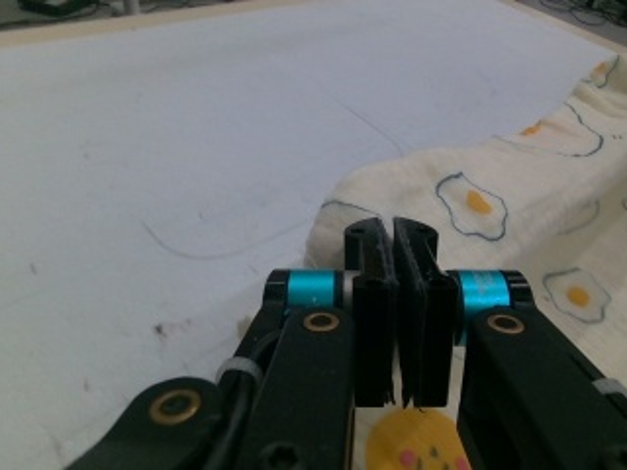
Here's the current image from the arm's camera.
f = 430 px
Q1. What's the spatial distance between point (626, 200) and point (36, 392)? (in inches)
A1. 11.6 inches

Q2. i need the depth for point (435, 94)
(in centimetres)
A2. 30.1 centimetres

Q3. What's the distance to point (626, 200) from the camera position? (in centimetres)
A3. 23.5 centimetres

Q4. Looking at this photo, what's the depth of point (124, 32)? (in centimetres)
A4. 32.0 centimetres

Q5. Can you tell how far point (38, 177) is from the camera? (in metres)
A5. 0.206 metres

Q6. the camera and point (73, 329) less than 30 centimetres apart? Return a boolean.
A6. true

